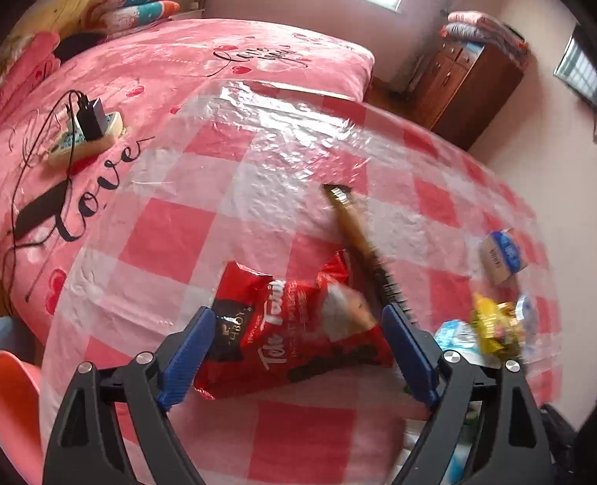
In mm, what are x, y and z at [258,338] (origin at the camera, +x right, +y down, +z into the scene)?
(-18, 43, 100)

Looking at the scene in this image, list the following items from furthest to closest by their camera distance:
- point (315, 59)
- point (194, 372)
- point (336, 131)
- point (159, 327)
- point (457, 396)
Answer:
point (315, 59), point (336, 131), point (159, 327), point (194, 372), point (457, 396)

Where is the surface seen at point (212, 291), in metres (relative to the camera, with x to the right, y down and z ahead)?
(-0.051, 0.029, 0.134)

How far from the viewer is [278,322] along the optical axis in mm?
100

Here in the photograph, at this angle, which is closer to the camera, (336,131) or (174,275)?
(174,275)

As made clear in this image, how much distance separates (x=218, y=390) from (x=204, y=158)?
0.176 meters

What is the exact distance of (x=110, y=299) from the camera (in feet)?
0.373

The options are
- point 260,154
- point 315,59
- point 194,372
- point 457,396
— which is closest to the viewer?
point 457,396

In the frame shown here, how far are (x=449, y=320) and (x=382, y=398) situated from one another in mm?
86

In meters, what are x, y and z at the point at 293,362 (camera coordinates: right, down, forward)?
(-0.002, 0.059, 0.106)

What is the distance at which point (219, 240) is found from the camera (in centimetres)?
15.1

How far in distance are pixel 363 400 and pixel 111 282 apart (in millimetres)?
177

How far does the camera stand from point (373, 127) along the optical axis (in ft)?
0.868

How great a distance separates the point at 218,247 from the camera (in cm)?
14.9

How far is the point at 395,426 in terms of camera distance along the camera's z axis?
0.110 m

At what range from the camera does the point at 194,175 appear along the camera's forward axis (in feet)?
0.571

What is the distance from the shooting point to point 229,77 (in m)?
0.448

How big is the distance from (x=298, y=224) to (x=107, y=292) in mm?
144

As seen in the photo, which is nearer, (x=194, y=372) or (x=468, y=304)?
(x=194, y=372)

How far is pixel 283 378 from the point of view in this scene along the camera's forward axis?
4.26 inches

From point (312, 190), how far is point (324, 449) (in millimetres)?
186

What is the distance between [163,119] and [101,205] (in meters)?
0.207

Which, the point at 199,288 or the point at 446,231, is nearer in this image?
the point at 199,288
